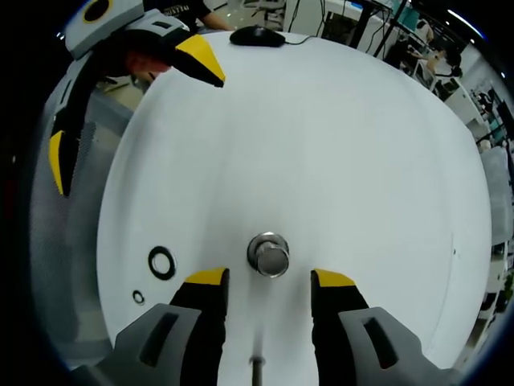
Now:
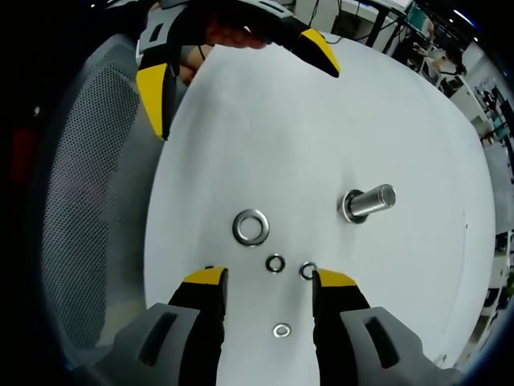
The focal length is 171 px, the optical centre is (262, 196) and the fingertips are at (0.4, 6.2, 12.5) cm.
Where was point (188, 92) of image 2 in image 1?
[132, 119]
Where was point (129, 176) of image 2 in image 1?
[85, 203]
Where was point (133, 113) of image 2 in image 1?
[87, 149]
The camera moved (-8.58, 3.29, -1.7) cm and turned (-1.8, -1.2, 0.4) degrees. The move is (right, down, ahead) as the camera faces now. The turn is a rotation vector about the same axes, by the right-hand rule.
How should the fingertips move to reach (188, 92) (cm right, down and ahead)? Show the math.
Match in image 1: (132, 119)
Lens distortion: too large to triangulate
Depth by eye: about 20.5 cm
Right of the camera: about -11.3 cm
Down from the camera: about -15.7 cm
Offset = (right, down, depth) - fingertips = (-11.3, -15.7, 20.5) - (0.4, 6.2, 12.5) = (-11.7, -21.9, 8.0) cm
Between the fingers? no
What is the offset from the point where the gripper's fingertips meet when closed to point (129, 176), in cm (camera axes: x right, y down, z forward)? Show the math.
Match in image 1: (85, 203)
Lens distortion: too large to triangulate
Depth by eye: about 16.7 cm
Right of the camera: about -16.9 cm
Down from the camera: about -2.6 cm
Offset = (right, down, depth) - fingertips = (-16.9, -2.6, 16.7) - (0.4, 6.2, 12.5) = (-17.3, -8.8, 4.2) cm
Between the fingers? no
